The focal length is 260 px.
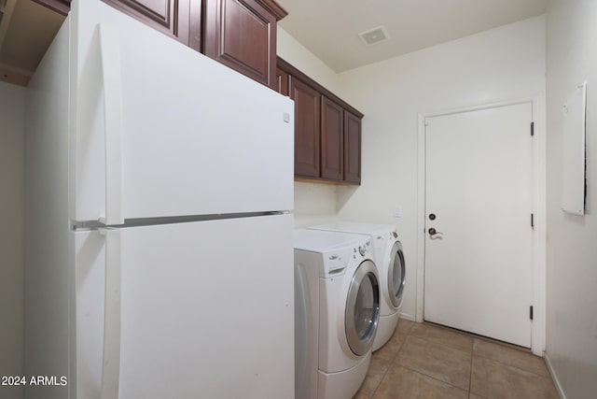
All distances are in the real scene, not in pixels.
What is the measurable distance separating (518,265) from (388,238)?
113 centimetres

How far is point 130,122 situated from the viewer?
585 millimetres

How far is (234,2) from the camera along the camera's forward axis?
1.15 m

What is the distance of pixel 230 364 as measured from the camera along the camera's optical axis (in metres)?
0.81

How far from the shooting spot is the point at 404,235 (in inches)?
108

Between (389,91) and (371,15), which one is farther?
(389,91)

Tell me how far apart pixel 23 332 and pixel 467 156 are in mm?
3240

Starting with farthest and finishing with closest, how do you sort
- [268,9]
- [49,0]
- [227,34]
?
1. [268,9]
2. [227,34]
3. [49,0]

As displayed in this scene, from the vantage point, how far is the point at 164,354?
0.65 meters

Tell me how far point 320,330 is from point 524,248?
200 centimetres

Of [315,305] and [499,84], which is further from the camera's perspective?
[499,84]

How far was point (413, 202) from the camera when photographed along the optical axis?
269 cm

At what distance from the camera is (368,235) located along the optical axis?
203cm

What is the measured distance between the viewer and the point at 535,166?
212 centimetres

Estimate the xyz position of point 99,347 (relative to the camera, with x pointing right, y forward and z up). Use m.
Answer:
(-0.44, 0.56, -0.32)

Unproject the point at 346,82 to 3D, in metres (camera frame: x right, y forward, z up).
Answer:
(0.59, 3.17, 1.44)

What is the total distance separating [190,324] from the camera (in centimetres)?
70

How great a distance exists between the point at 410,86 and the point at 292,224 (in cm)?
243

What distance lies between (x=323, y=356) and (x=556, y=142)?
214 cm

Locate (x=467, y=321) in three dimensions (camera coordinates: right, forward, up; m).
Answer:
(1.59, 2.41, -1.15)

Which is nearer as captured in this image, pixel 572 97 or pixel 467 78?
pixel 572 97

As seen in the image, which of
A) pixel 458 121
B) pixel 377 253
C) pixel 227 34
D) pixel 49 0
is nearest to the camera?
pixel 49 0

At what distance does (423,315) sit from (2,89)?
3.38 m
